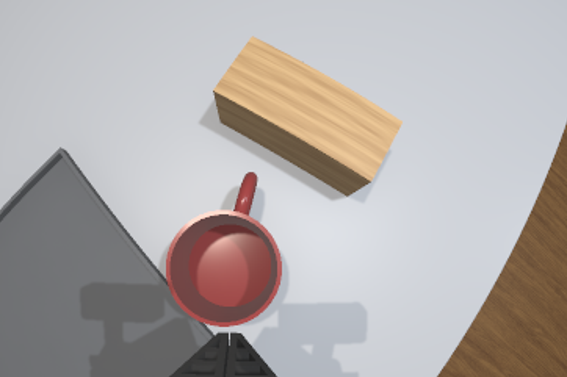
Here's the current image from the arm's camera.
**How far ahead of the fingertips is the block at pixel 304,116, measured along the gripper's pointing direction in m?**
0.157m

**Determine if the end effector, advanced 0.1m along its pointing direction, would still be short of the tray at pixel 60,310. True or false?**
true

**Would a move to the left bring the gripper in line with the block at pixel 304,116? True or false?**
false

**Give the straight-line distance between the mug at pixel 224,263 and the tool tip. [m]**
0.184m

